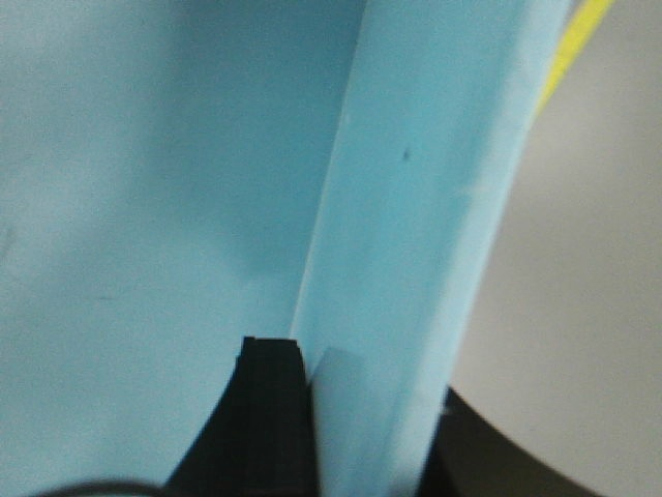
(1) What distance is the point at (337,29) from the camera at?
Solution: ~16.8 centimetres.
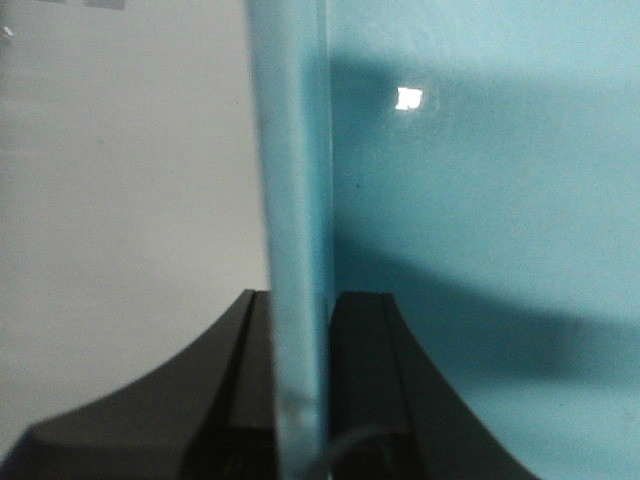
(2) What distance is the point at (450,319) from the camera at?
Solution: ~15.5 centimetres.
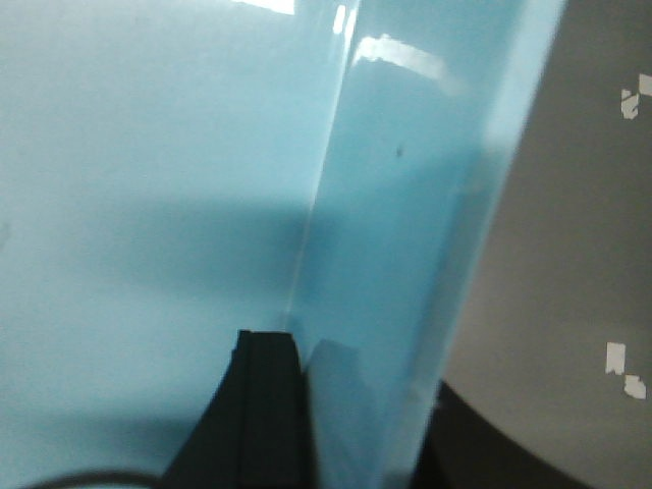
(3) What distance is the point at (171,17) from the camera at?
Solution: ~13.4 centimetres.
